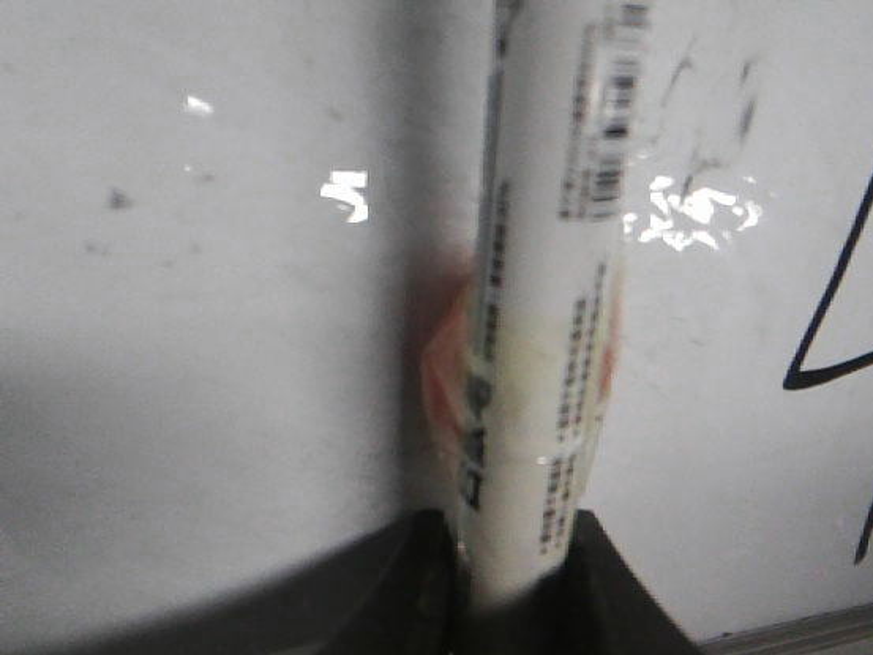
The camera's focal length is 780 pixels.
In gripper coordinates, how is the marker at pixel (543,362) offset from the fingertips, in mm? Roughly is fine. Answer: That's 5 millimeters to the right, 39 millimeters up and 15 millimeters back.
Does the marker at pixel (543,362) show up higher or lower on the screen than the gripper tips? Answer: The marker at pixel (543,362) is higher in the photo.
